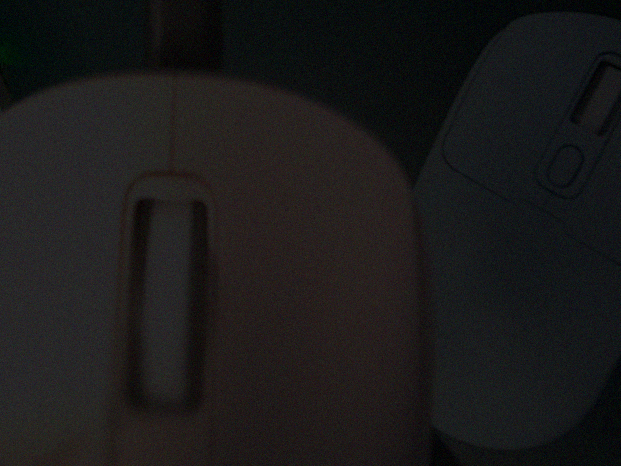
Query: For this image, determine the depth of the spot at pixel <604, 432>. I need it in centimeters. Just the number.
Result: 20.1
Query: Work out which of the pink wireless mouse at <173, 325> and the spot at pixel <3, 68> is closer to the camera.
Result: pink wireless mouse at <173, 325>
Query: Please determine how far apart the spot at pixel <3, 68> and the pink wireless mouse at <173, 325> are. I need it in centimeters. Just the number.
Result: 22.6
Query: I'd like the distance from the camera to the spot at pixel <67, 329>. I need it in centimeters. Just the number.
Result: 7.3
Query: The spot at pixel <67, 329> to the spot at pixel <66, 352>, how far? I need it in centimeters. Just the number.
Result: 0.2
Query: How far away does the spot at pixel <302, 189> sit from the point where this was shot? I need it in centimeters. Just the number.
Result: 7.9
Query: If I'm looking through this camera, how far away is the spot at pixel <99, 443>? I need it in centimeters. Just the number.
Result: 7.3
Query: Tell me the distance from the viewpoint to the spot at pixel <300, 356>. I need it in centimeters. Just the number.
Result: 7.9
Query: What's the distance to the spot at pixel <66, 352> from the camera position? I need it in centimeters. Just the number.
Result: 7.3
